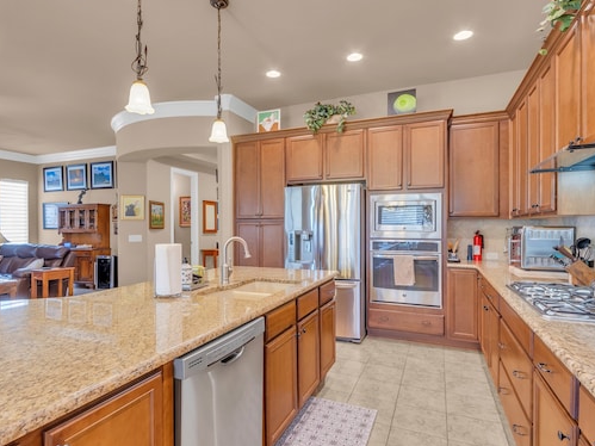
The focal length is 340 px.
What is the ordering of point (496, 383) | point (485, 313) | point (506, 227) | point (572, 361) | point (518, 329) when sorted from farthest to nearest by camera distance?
point (506, 227)
point (485, 313)
point (496, 383)
point (518, 329)
point (572, 361)

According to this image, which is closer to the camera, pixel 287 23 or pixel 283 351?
pixel 283 351

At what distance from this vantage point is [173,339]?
3.78 feet

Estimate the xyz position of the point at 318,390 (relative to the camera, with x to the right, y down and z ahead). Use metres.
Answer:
(0.16, 1.32, 2.68)

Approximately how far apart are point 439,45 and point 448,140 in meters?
0.97

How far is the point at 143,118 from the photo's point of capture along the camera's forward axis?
487cm

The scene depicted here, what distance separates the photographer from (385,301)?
376 centimetres

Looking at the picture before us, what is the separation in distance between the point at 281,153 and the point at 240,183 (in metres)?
0.68

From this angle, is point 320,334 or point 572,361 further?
point 320,334

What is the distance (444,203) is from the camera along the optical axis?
3572 millimetres

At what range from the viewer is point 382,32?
3.02m

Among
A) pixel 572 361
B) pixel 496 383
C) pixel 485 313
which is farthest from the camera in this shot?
pixel 485 313

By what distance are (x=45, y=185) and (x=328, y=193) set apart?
7.65 meters

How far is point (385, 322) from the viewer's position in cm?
377

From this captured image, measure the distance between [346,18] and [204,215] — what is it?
18.9ft

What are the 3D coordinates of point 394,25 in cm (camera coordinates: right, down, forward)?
(81, -166, 292)

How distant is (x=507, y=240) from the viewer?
3.73 metres

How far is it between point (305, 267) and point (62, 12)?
10.5 feet

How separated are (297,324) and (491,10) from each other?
2.84m

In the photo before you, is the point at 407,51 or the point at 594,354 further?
the point at 407,51

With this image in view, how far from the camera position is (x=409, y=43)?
3211 millimetres

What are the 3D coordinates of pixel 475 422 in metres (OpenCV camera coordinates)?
(1.16, 1.31, 2.27)

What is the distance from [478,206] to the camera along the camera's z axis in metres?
3.67
